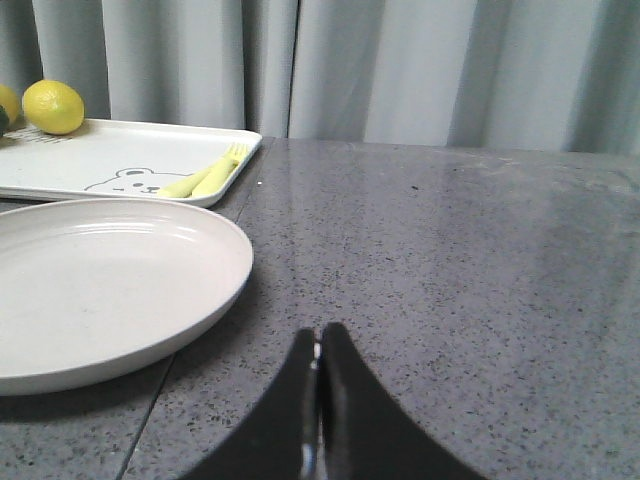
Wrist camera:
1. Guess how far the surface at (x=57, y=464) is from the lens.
19.0 centimetres.
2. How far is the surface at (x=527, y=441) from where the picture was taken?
21.2 centimetres.
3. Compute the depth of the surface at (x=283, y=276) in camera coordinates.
32.9 centimetres.
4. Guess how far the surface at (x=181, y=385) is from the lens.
23.2 centimetres.
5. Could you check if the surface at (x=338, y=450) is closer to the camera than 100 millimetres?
Yes.
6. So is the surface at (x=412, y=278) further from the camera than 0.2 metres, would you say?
Yes.
